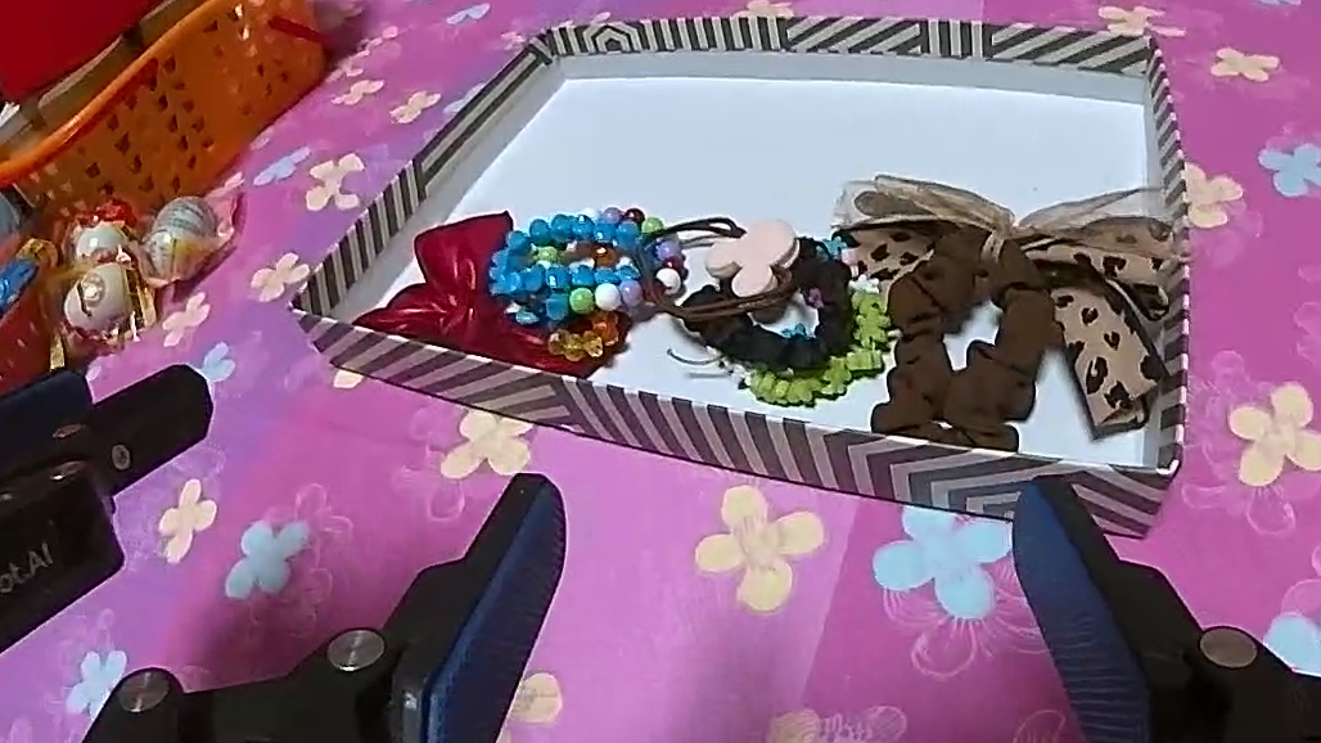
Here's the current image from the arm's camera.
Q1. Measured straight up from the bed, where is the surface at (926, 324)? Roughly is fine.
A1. Approx. 2 centimetres

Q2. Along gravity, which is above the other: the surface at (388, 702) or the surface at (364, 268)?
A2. The surface at (388, 702)

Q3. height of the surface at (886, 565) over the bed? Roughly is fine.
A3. Approx. 0 centimetres

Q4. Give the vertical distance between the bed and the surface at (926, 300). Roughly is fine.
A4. Approx. 2 centimetres

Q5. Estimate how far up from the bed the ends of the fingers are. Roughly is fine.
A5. Approx. 9 centimetres

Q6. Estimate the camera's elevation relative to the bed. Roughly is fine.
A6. Approx. 21 centimetres

